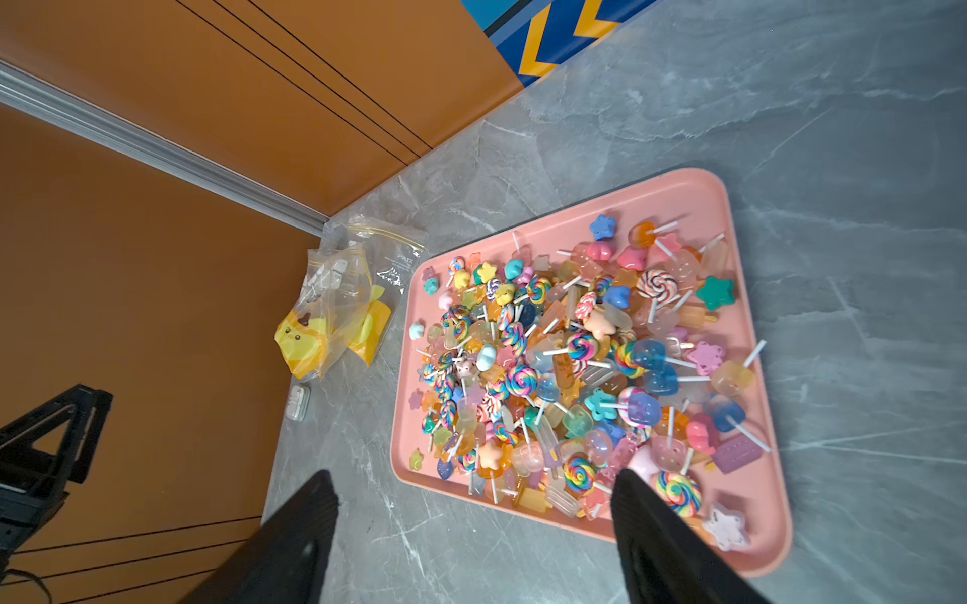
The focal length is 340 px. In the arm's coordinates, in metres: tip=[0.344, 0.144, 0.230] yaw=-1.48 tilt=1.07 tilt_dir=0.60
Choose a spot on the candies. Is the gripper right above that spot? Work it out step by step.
Candies: pixel (575, 366)
Spot straight below the gripper: (668, 467)
Offset right in the picture ≈ -0.050 m
Offset up in the picture ≈ 0.069 m
Picture right, in the arm's axes = (cos(yaw), sin(yaw)) = (cos(-1.48), sin(-1.48)) = (0.091, -0.996)
Picture up, in the arm's axes = (-sin(yaw), cos(yaw)) = (0.996, 0.091)
Move = offset right × picture right + offset up × picture up = -0.050 × (0.091, -0.996) + 0.069 × (0.996, 0.091) = (0.064, 0.056) m
Goal = tip + move = (0.344, 0.144) + (0.064, 0.056) = (0.408, 0.200) m
Distance to move = √(0.064² + 0.056²) = 0.085 m
Lined up (within 0.02 m)? 0.085 ≥ 0.02, so no
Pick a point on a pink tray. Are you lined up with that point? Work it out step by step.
Pink tray: pixel (767, 502)
Spot straight below the gripper: (668, 467)
Offset right in the picture ≈ 0.048 m
Offset up in the picture ≈ -0.016 m
Picture right, in the arm's axes = (cos(yaw), sin(yaw)) = (cos(-1.48), sin(-1.48)) = (0.091, -0.996)
Picture up, in the arm's axes = (-sin(yaw), cos(yaw)) = (0.996, 0.091)
Move = offset right × picture right + offset up × picture up = 0.048 × (0.091, -0.996) + (-0.016) × (0.996, 0.091) = (-0.012, -0.049) m
Goal = tip + move = (0.344, 0.144) + (-0.012, -0.049) = (0.332, 0.095) m
Distance to move = √((-0.012)² + (-0.049)²) = 0.050 m
Lined up (within 0.02 m)? 0.050 ≥ 0.02, so no
